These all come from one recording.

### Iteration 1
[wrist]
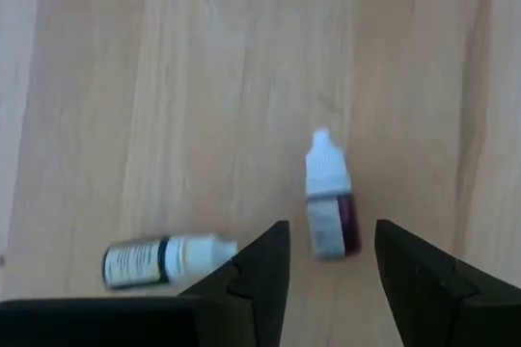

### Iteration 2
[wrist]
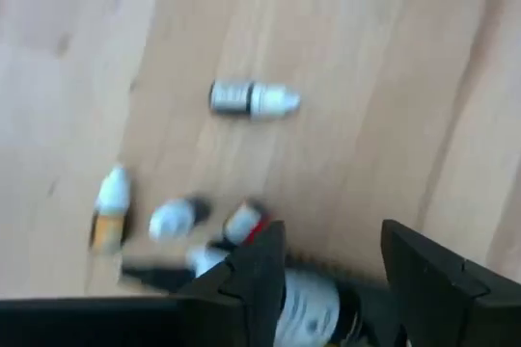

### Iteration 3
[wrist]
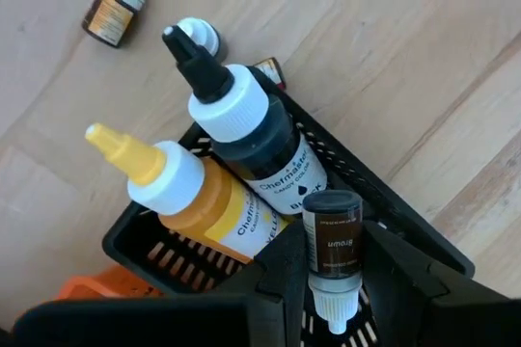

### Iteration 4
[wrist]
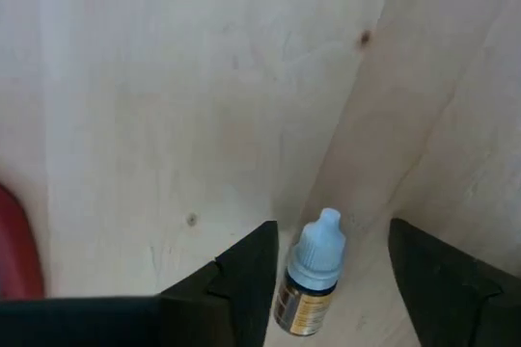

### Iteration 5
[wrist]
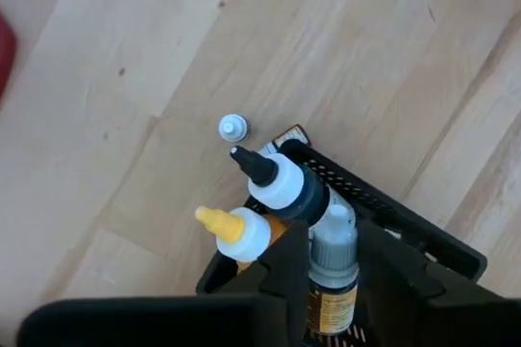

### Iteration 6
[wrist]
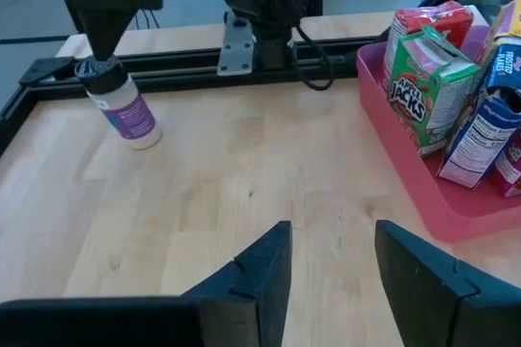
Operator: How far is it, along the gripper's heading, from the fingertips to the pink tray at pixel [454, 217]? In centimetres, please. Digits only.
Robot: 13.0
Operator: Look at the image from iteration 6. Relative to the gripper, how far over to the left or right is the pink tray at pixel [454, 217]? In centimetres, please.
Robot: 11.3 right
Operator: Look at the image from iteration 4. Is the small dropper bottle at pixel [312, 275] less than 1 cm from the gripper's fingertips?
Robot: No.
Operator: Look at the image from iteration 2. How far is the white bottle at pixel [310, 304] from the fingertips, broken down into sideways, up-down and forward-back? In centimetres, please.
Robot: 0.7 left, 4.8 down, 1.7 forward
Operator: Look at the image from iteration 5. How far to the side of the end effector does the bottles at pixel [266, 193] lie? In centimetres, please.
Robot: 2.7 left
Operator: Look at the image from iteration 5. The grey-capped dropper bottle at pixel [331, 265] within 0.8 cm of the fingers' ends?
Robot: No.
